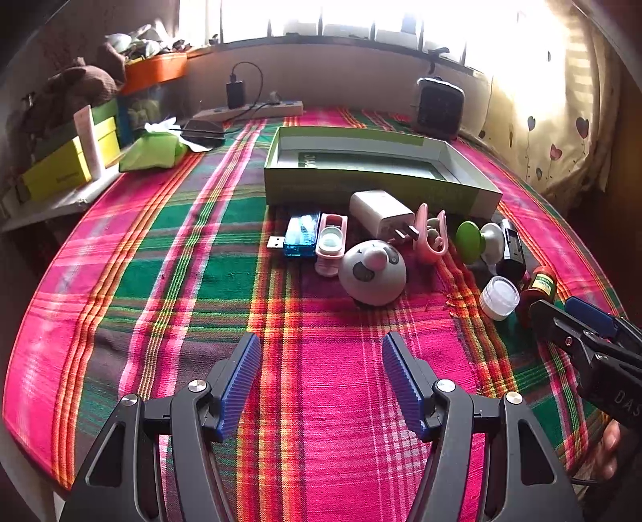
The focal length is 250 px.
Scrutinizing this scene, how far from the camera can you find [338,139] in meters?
0.29

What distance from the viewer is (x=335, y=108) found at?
552 millimetres

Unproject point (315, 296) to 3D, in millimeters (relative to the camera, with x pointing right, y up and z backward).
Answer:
(-3, -14, -147)

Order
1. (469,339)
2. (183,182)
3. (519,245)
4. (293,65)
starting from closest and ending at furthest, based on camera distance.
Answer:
(469,339), (519,245), (183,182), (293,65)

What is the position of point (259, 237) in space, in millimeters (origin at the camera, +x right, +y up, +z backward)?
(-46, 27, -182)

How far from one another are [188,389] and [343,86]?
719mm

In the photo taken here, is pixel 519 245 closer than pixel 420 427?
No

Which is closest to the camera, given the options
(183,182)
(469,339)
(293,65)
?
(469,339)

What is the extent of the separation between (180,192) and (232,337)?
191 mm

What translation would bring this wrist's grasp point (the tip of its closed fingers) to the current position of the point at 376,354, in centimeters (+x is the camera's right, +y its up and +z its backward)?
(3.0, -0.8, 0.7)

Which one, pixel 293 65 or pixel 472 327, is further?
pixel 293 65

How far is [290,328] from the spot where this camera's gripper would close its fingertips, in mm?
17

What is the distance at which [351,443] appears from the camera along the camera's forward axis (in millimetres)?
92

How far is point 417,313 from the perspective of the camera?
0.464 ft

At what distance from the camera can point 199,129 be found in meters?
0.34

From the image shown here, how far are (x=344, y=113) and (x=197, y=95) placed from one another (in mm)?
439

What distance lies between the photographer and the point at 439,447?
47mm

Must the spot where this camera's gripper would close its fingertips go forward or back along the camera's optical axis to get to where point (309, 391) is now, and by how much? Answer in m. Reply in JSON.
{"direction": "back", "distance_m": 0.021}

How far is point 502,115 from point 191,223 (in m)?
0.82

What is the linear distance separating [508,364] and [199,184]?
12.76 inches

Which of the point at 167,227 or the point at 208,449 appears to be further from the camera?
the point at 167,227

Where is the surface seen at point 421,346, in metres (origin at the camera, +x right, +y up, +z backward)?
(0.057, -0.041, -0.126)

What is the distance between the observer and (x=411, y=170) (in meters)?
0.28

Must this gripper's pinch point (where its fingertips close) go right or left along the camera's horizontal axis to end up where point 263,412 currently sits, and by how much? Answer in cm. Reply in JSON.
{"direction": "left", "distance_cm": 2.6}

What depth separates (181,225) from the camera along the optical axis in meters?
0.19

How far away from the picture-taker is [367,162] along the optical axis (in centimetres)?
28.1

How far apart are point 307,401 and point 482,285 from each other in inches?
5.89
